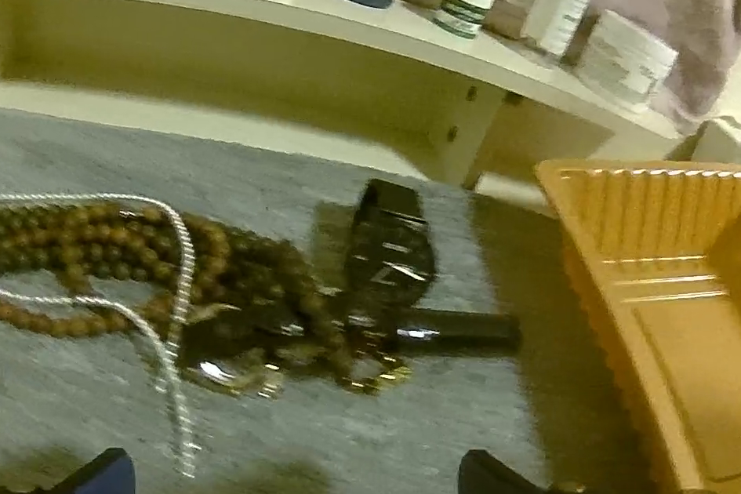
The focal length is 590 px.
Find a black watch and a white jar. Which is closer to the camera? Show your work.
Black watch: pixel (390, 262), depth ≈ 26.1 cm
White jar: pixel (626, 63), depth ≈ 32.0 cm
Compare the depths: 26.1 < 32.0
Answer: black watch
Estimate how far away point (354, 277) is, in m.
0.260
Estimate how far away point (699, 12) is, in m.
0.330
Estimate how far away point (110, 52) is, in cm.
37.5
